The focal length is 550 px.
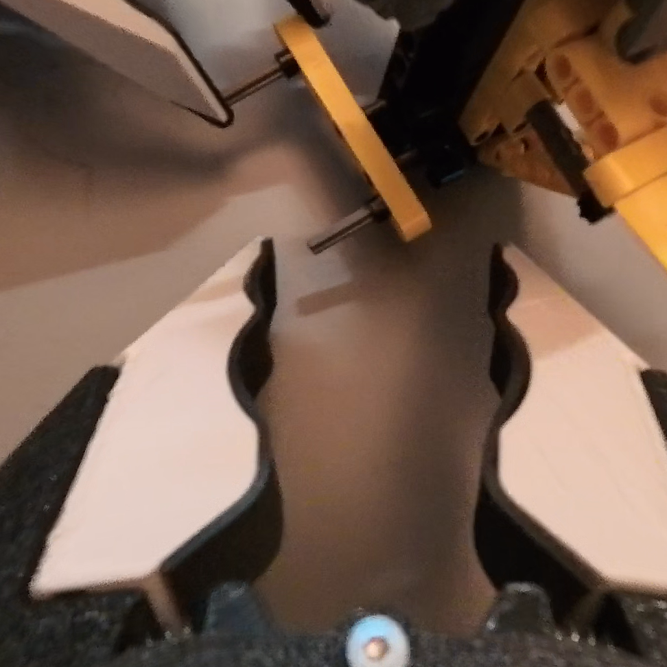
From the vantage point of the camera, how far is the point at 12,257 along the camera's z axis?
0.155m

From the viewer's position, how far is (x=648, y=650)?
0.181 ft

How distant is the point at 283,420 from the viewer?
5.98 inches

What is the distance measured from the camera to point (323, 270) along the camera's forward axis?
16.2 centimetres

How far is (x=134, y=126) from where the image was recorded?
6.53 inches

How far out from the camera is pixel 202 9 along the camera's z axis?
0.577 feet

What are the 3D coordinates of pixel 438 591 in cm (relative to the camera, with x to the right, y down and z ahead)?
(2.9, 6.6, 14.6)

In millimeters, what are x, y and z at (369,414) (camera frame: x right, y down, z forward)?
(11, 22, 154)

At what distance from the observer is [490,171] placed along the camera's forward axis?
173 millimetres

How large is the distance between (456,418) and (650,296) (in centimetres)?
7.7

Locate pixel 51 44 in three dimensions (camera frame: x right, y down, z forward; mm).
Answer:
(-82, -86, 169)

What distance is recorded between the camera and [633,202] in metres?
0.093

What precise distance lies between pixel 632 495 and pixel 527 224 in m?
0.118

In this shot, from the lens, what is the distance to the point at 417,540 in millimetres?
148
